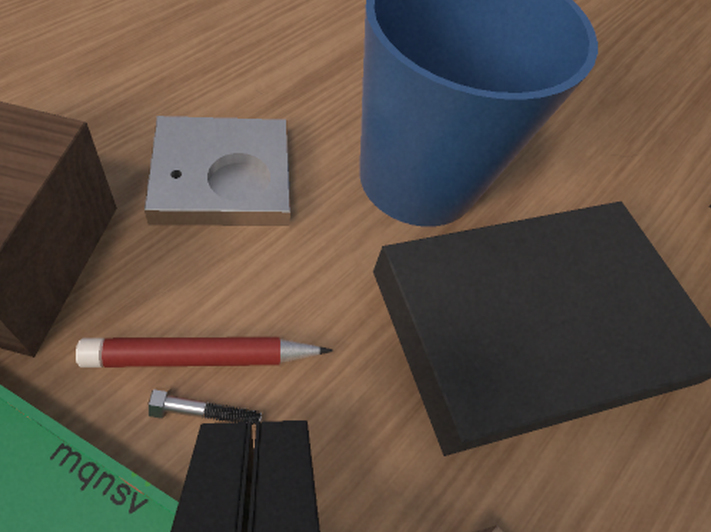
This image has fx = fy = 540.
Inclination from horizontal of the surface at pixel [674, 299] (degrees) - 0 deg
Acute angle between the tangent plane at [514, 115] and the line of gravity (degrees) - 8 deg
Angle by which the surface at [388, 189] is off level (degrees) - 82 deg
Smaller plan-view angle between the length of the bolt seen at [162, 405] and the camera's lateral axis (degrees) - 5 deg
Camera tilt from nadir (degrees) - 33 deg
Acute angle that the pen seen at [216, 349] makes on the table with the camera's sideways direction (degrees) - 5 deg
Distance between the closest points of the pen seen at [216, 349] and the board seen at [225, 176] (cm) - 5.6 centimeters
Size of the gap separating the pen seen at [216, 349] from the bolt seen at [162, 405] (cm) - 0.8 centimeters
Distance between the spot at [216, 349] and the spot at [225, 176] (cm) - 8.7 centimeters
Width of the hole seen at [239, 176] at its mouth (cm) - 2.8 centimeters
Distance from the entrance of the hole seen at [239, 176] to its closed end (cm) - 0.7 centimeters
